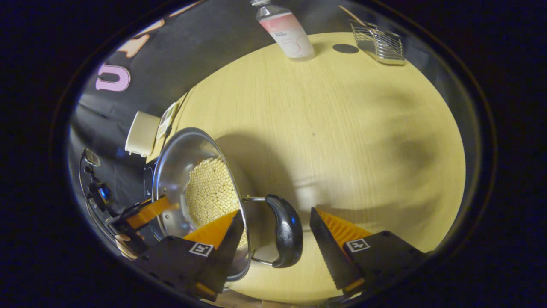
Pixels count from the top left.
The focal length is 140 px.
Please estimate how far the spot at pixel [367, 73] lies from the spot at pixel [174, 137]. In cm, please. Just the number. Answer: 34.4
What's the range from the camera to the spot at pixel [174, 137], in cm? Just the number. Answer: 18.7
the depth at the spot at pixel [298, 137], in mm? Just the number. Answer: 177
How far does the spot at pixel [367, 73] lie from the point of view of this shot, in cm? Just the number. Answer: 14.0
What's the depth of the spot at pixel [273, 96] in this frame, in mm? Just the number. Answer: 210
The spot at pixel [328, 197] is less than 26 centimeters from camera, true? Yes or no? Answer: Yes
